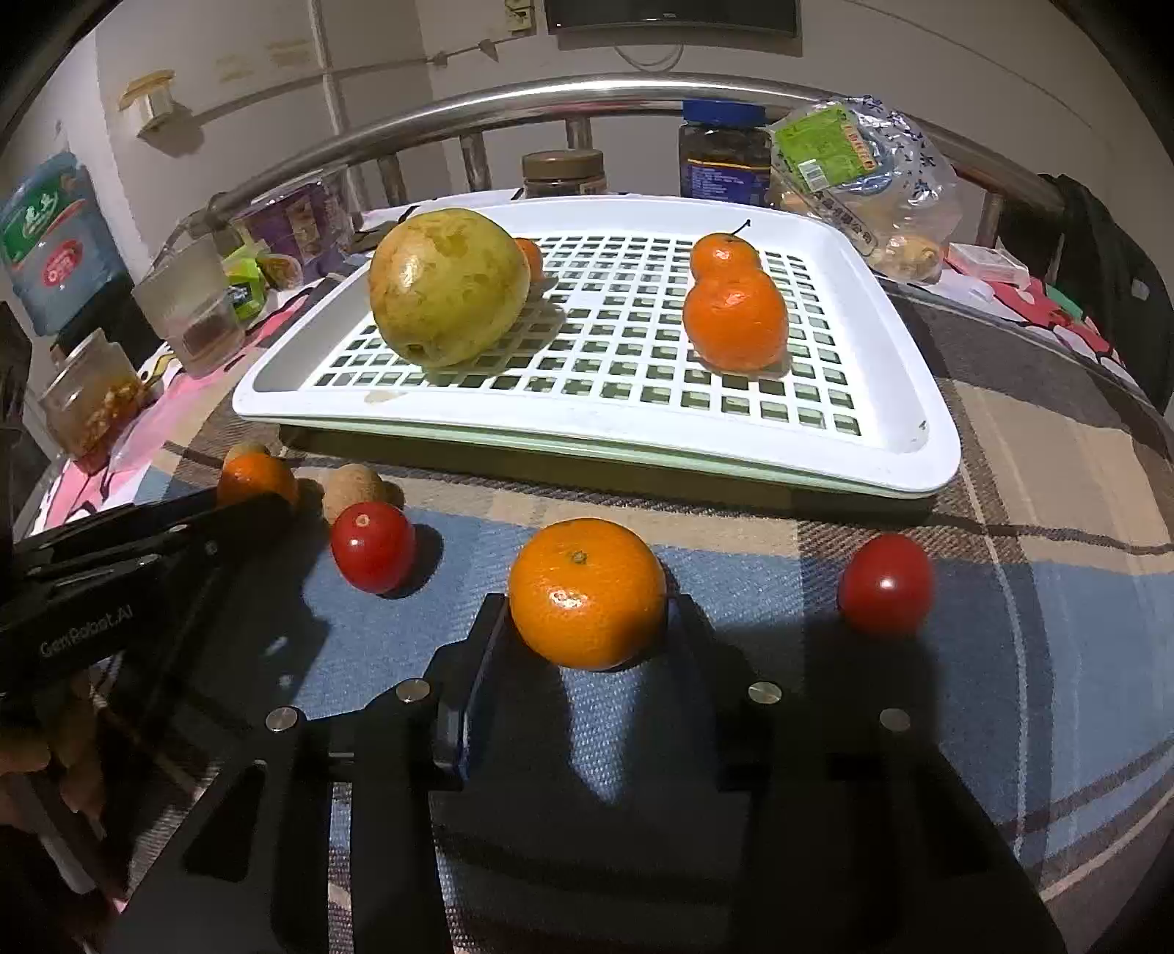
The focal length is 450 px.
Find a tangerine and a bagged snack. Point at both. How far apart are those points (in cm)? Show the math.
Tangerine: pixel (585, 581), depth ≈ 10.4 cm
Bagged snack: pixel (850, 160), depth ≈ 22.8 cm
Difference across the image ≈ 33.8 cm
Depth difference = 22.8 − 10.4 = 12.4 cm
Straight-line distance = √(difference across the image² + depth difference²) = √(33.8² + 12.4²) = 36.0 cm
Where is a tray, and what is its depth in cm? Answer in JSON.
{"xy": [596, 369], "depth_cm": 18.7}
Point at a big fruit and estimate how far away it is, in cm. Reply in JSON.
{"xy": [450, 276], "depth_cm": 15.2}
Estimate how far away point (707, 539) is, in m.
0.142
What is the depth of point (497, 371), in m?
0.191
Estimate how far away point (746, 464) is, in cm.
11.7
